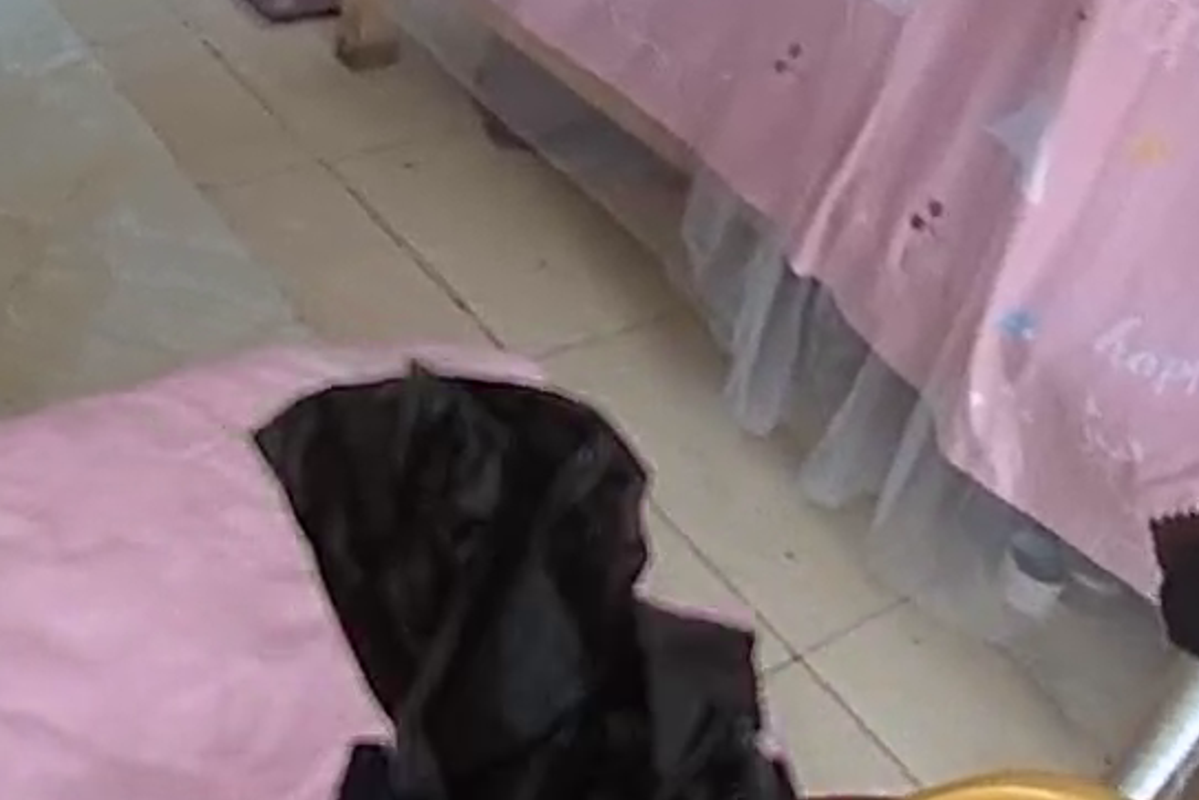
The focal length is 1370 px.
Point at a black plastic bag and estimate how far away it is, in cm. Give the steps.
Position in the image: (573, 737)
Edges: (399, 796), (758, 735)
Span in pixels = √((758 - 399)² + (796 - 735)²) = 364 px
Real span ≈ 2.9 cm
Depth = focal length × real span / span in pixels = 1370 × 2.9 / 364 = 10.9 cm
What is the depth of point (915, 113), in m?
1.294
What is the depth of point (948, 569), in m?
1.406
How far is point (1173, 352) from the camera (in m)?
1.154
